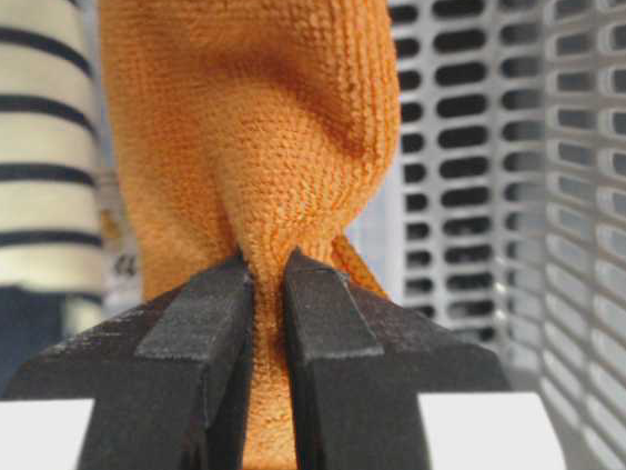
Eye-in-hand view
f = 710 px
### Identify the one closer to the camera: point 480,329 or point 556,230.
point 556,230

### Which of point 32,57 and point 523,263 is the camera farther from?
point 523,263

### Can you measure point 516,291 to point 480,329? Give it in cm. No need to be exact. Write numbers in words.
three centimetres

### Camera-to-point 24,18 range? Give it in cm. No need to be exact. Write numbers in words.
twenty-one centimetres

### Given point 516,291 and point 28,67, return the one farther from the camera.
point 516,291

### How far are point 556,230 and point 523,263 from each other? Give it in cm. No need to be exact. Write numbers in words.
four centimetres

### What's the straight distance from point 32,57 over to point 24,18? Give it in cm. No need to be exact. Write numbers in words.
one centimetre

